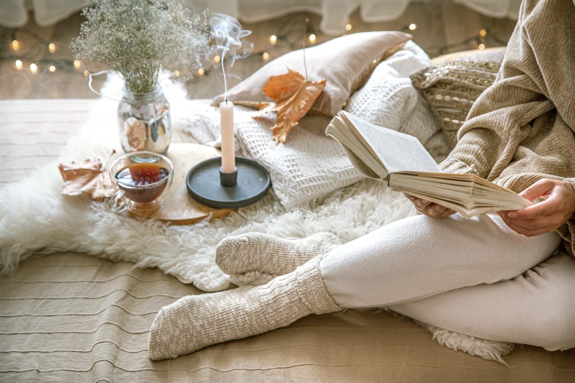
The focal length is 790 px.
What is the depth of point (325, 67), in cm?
135.3
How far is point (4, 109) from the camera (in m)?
1.518
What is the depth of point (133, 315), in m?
1.114
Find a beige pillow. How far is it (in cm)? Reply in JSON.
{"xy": [328, 66], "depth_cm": 135.4}
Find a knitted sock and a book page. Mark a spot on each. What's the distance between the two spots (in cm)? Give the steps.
Knitted sock: at (238, 312), depth ≈ 106.6 cm
Book page: at (394, 147), depth ≈ 98.1 cm
Gap across the image ≈ 29.6 cm
Depth gap = 106.6 − 98.1 = 8.5 cm
Straight-line distance = √(gap across the image² + depth gap²) = √(29.6² + 8.5²) = 30.8 cm
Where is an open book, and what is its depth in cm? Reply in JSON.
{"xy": [417, 169], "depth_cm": 94.7}
